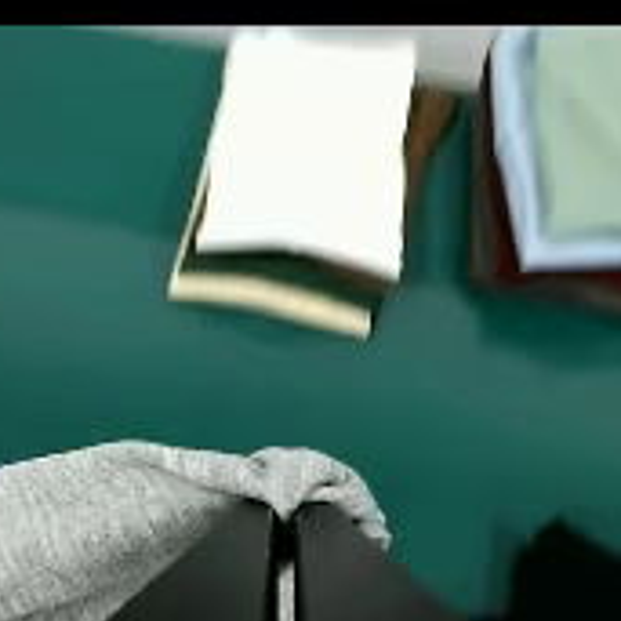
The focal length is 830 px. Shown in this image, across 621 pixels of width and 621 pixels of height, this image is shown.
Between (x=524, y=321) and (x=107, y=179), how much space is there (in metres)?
0.434

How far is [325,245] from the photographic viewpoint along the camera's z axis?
0.729m

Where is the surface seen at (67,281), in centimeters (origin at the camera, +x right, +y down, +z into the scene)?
(-22.8, -2.8, 76.9)

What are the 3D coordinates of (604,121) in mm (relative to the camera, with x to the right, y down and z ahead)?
(249, -159, 750)

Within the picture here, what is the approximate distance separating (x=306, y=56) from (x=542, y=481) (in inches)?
18.85

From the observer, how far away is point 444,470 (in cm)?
69.4

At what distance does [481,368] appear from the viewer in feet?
2.494

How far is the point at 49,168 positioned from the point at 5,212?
69 millimetres

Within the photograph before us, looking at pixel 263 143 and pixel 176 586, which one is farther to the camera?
pixel 263 143

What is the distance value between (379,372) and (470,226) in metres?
0.200

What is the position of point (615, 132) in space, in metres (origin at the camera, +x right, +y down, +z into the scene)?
(0.256, -0.149, 0.744)

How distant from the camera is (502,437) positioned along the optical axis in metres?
0.721

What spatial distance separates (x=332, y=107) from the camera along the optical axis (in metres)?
0.832

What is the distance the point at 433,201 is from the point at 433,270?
9.0cm

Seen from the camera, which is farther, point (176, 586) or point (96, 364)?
point (96, 364)

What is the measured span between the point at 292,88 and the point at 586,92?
270 mm

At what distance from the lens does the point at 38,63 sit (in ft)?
3.072

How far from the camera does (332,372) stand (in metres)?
0.740

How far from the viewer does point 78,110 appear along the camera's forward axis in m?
0.900

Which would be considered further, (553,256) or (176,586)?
(553,256)

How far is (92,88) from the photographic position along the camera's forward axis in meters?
0.920
